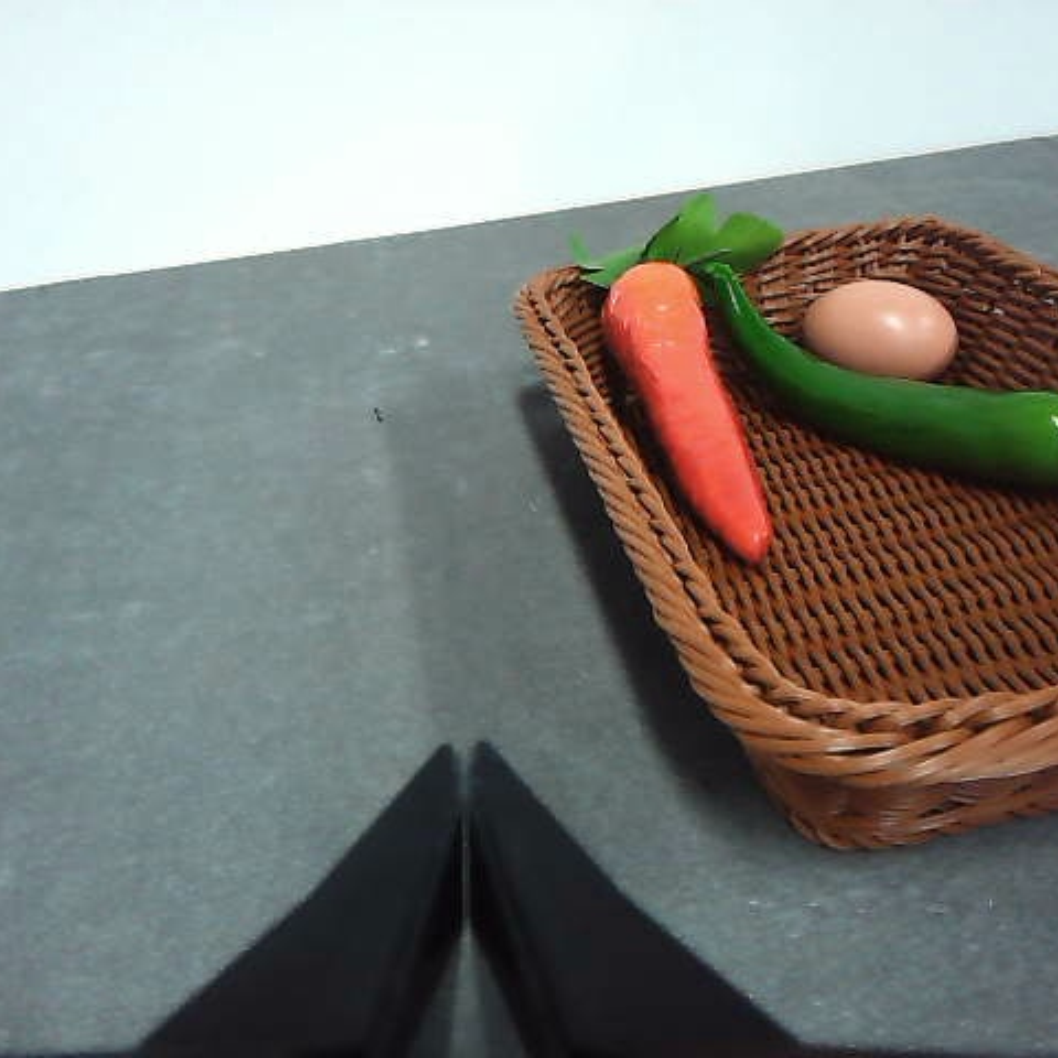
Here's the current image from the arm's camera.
Query: How broad is the red-orange carrot near (691, 400)? Roughly is fine. Reply in plain English.
Result: I'd estimate 29 mm.
Query: Not the pixel distance, the real one: how far is the green pepper near (900, 413) from the tan egg near (878, 327)? Roughly is fine. Reply in plain English.
Result: 52 mm
